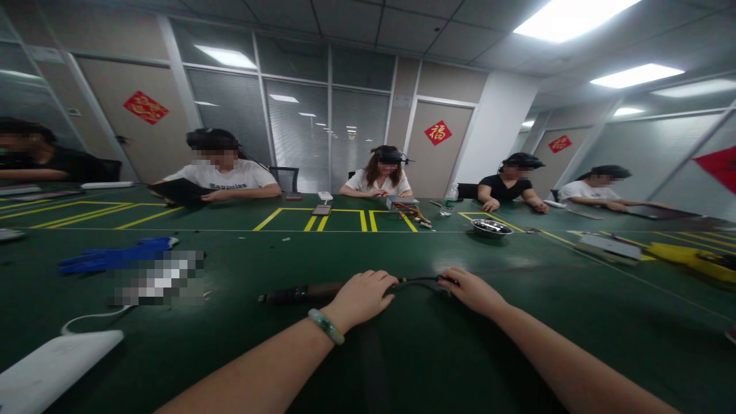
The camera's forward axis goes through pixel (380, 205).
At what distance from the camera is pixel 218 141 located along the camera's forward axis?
3.164 ft

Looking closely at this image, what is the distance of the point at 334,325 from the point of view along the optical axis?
0.870ft

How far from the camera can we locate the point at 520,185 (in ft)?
5.12

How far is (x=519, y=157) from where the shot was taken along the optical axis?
133.2 centimetres

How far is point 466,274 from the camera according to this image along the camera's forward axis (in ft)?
1.28

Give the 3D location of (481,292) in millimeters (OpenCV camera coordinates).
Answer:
(204, 233, 360)

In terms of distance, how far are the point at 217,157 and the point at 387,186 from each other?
1018 millimetres

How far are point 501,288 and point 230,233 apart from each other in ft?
3.40

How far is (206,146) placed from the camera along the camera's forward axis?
0.92m

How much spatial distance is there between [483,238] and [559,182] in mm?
4993

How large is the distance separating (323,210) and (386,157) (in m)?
0.60

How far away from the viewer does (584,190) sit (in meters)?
1.86

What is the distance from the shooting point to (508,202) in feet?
5.01

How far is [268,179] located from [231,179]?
0.20m

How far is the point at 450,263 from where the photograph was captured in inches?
26.95

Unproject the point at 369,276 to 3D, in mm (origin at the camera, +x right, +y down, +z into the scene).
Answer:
(-23, 196, 367)

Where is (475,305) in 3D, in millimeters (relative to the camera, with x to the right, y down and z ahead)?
(185, 259, 346)
